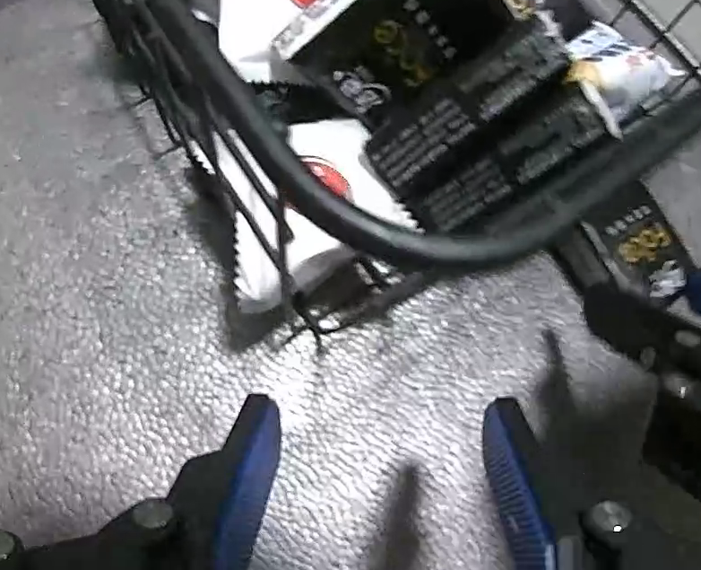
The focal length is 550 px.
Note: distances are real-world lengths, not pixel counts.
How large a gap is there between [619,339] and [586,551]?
10.4 centimetres

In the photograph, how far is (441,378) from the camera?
0.175m

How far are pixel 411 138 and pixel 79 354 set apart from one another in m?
0.121

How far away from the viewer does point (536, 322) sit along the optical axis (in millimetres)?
188

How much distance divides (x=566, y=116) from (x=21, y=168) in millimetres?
185

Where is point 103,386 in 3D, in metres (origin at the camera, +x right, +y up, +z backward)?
(-0.077, -0.032, -0.157)

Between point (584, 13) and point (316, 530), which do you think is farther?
point (584, 13)

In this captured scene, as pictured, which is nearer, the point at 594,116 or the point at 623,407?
the point at 594,116

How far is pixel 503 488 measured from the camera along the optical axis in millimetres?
105

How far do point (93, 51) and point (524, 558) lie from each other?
0.750 ft

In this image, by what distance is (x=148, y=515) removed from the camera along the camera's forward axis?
7.9 centimetres

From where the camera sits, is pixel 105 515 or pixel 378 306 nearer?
pixel 105 515

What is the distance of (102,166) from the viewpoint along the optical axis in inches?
7.13

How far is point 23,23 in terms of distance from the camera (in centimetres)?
19.7

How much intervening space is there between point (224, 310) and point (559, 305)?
118 mm

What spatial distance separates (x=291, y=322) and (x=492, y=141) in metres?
0.082

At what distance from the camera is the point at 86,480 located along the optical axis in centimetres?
14.6

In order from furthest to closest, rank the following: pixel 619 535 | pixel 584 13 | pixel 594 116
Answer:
pixel 584 13, pixel 594 116, pixel 619 535

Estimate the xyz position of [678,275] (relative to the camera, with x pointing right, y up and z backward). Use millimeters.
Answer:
(125, 3, -184)

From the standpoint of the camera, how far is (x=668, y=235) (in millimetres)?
188

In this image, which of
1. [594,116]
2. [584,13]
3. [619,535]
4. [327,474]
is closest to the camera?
[619,535]

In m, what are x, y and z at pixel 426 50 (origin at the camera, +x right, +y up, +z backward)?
(0.022, 0.070, -0.154)

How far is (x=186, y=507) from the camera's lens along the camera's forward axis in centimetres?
8.6
